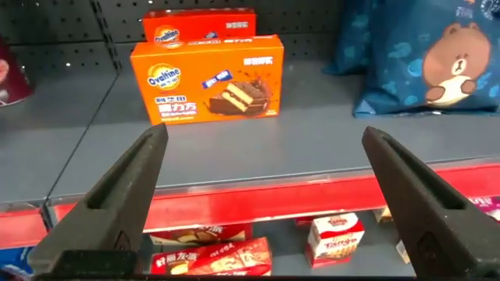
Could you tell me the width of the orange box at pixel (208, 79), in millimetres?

Around 106 mm.

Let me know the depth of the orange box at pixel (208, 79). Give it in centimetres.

Around 32.6 cm.

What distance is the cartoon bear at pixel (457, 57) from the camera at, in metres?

Around 0.306 m.

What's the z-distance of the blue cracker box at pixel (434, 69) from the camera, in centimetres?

Around 31.7 cm.

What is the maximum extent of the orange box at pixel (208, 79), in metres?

Around 0.184 m.

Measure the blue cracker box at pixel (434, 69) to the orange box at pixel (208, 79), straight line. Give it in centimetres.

Around 28.5 cm.

